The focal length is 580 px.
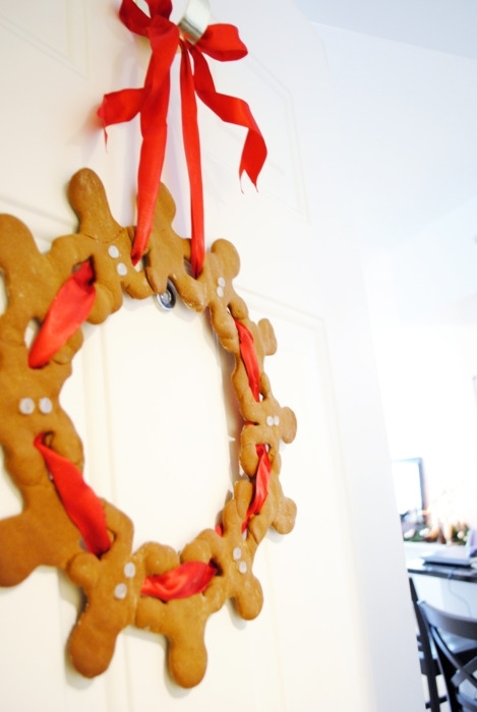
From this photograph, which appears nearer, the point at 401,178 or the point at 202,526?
the point at 202,526

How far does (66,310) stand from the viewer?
0.41 metres

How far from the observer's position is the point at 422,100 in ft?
6.43

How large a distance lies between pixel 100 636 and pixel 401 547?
0.58m

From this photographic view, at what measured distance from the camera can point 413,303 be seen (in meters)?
3.15

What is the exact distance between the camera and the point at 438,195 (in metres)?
2.75

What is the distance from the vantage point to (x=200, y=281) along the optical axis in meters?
0.56

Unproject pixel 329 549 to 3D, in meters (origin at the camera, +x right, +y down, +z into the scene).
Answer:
(0.11, 0.24, 0.70)

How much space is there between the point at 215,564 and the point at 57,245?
0.29 m

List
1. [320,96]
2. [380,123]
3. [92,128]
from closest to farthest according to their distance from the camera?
[92,128] → [320,96] → [380,123]

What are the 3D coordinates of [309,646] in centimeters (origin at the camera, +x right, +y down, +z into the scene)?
(8, 31, 62)

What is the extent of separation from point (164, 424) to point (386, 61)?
161 centimetres

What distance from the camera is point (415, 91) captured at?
190cm

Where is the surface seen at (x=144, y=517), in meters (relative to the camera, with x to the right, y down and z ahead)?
(-0.08, 0.13, 0.46)

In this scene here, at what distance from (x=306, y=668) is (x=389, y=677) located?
20 cm

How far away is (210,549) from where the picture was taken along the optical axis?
1.60 feet

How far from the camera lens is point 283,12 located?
0.92 m

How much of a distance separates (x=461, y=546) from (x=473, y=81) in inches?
104

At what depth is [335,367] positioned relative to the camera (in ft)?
2.68

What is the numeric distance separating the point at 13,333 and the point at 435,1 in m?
1.10

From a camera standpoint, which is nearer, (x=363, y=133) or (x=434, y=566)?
(x=363, y=133)

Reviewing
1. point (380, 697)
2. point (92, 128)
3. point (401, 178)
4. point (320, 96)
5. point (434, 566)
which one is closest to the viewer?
point (92, 128)

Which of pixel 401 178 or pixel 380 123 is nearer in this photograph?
pixel 380 123
